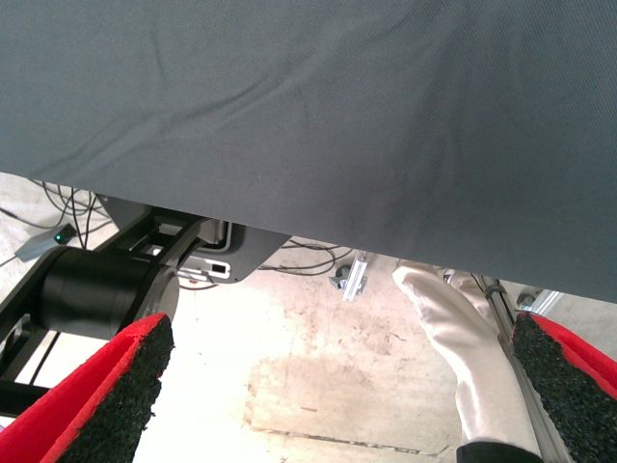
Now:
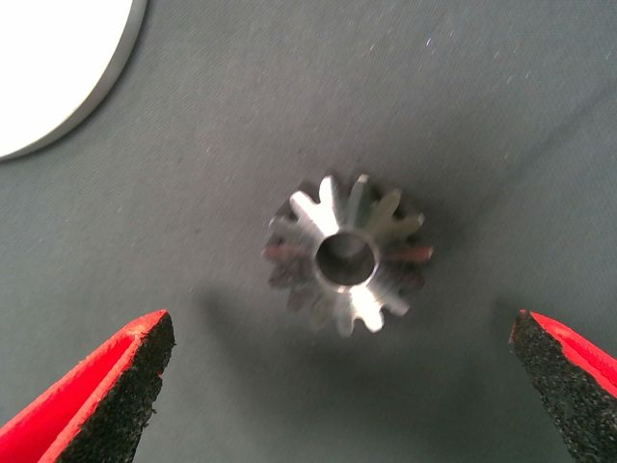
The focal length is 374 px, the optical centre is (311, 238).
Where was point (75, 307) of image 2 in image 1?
out of view
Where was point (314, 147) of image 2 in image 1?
out of view
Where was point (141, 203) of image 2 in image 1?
out of view
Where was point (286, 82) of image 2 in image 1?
out of view
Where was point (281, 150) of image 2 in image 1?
out of view
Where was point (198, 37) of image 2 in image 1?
out of view
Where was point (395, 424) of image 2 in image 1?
out of view
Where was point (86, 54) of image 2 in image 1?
out of view
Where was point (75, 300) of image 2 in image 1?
out of view
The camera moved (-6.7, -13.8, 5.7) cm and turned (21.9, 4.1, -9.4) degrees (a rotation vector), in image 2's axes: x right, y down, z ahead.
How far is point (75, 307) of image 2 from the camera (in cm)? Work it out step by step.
Same point in image 1: out of view, so can't triangulate
Depth ≈ 13.0 cm
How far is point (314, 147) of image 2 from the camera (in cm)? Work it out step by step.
Same point in image 1: out of view, so can't triangulate
Depth ≈ 11.0 cm
